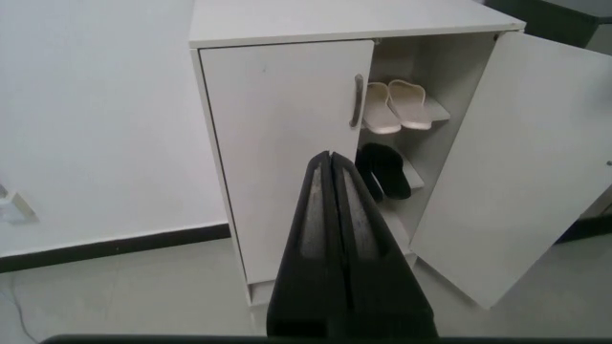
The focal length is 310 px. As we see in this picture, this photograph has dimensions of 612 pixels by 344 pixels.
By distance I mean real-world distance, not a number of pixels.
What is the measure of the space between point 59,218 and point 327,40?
785 mm

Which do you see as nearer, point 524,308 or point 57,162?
point 57,162

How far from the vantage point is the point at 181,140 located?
686mm

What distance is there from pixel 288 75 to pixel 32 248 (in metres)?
0.860

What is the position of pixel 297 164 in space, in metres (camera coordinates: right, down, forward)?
(-0.010, -0.017, 0.484)

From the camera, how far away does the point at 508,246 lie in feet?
1.818

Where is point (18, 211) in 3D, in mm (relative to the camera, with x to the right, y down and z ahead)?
(-640, 81, 696)

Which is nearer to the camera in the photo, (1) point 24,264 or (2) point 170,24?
(2) point 170,24

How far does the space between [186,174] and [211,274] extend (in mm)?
293

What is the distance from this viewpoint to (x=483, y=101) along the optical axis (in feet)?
1.596

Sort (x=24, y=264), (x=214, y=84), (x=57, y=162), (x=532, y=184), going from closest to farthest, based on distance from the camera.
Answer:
(x=214, y=84)
(x=532, y=184)
(x=57, y=162)
(x=24, y=264)

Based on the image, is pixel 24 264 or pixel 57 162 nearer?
pixel 57 162

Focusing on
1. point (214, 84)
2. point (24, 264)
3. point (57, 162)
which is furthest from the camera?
point (24, 264)

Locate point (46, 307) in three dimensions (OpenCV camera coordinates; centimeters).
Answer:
(-64.1, 32.8, 77.1)

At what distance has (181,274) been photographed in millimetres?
848

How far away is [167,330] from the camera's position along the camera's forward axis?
2.419 feet

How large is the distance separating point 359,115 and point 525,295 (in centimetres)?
80.5

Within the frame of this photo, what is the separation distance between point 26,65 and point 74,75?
67 mm

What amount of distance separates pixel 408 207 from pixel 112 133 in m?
0.688

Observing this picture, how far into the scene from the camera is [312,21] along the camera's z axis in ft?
1.234

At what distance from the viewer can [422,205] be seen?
2.326ft

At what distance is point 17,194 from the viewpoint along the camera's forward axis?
2.248ft

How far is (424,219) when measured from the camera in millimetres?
684
